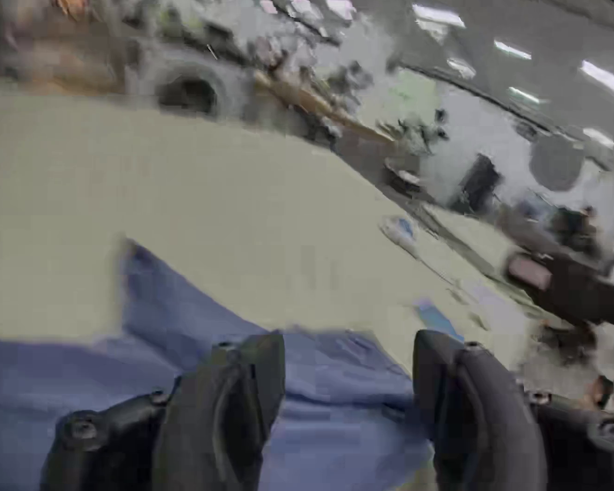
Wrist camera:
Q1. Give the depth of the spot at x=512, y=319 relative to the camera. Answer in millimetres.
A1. 612 mm

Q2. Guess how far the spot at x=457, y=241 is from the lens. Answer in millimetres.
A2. 1547 mm

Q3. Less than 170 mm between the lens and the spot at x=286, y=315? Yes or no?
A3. no

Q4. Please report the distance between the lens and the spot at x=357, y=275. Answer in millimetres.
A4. 520 mm

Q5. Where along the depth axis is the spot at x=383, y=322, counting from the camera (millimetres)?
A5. 436 mm

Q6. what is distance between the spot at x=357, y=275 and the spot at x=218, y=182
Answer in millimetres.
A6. 367 mm

